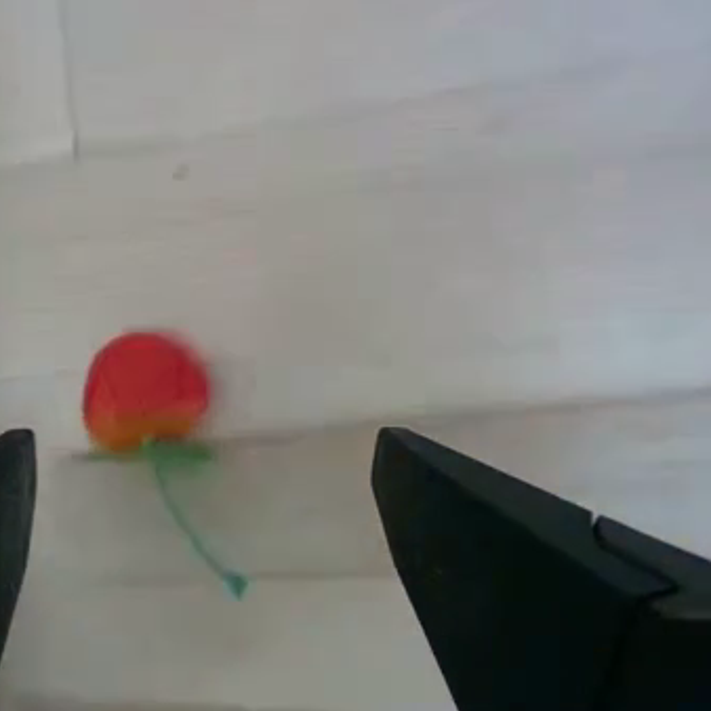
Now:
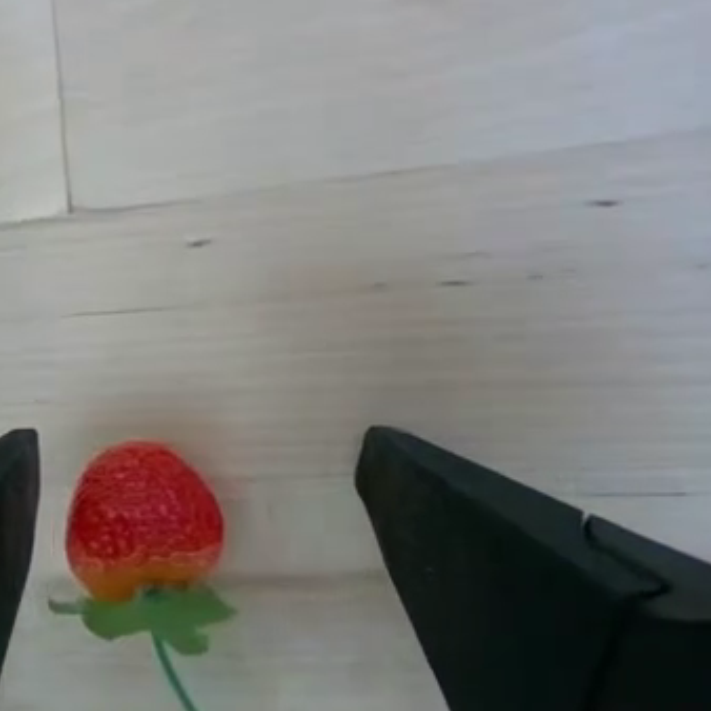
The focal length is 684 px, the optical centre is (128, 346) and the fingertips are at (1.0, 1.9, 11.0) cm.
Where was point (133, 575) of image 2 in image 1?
[138, 425]
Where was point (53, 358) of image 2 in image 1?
[61, 270]
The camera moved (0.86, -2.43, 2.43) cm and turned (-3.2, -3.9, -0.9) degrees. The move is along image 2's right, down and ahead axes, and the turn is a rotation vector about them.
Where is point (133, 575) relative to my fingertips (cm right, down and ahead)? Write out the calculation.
In image 1: (138, 425)
Lens distortion: small
Without the rotation = (138, 425) rotated by (3.2, 3.9, 0.9) degrees = (184, 387)
Shift in y = 387 - 575 = -188 px
Pixels from centre = 387 - 346 = 41 px
Depth = (focal length * move down - pixels from centre * move ahead) / shift = (684 * (-2.43) - 41 * 2.43) / (-188) = (-1662.12 - 99.63) / (-188) = -1761.75 / (-188) = 9.4 cm
Right of the camera = (x - centre x) * depth / focal length = (133 - 128) * 9.4 / 684 = 0.1 cm
Down from the camera = (y - centre y) * depth / focal length = (575 - 346) * 9.4 / 684 = 3.1 cm
From the fingertips = (right, down, depth) - fingertips = (0.1, 3.1, 9.4) - (1.0, 1.9, 11.0) = (-0.9, 1.2, -1.6) cm
Would the fingertips close on that exact spot? yes
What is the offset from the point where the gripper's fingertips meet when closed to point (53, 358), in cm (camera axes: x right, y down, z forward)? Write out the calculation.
In image 1: (61, 270)
Lens distortion: small
Without the rotation = (61, 270) rotated by (3.2, 3.9, 0.9) degrees = (109, 231)
Shift in y = 231 - 358 = -127 px
Pixels from centre = 231 - 346 = -115 px
Depth = (focal length * move down - pixels from centre * move ahead) / shift = (684 * (-2.43) - (-115) * 2.43) / (-127) = (-1662.12 - (-279.45)) / (-127) = -1382.67 / (-127) = 10.9 cm
Right of the camera = (x - centre x) * depth / focal length = (53 - 128) * 10.9 / 684 = -1.2 cm
Down from the camera = (y - centre y) * depth / focal length = (358 - 346) * 10.9 / 684 = 0.2 cm
From the fingertips = (right, down, depth) - fingertips = (-1.2, 0.2, 10.9) - (1.0, 1.9, 11.0) = (-2.2, -1.7, -0.1) cm
Would the fingertips close on that exact spot? maybe
